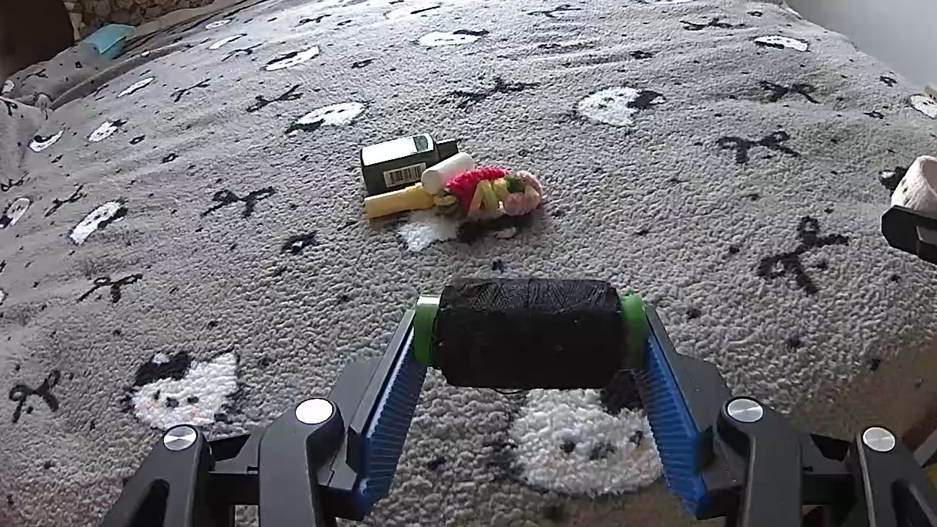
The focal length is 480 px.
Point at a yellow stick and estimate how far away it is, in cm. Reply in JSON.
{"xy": [393, 204], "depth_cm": 35.4}
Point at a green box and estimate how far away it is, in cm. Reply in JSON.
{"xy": [407, 158], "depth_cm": 37.6}
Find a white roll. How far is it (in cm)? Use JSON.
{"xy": [447, 171], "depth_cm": 35.1}
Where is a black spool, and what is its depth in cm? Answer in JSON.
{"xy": [528, 332], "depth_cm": 10.2}
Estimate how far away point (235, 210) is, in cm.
37.5
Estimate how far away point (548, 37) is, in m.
0.643
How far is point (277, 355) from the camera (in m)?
0.253
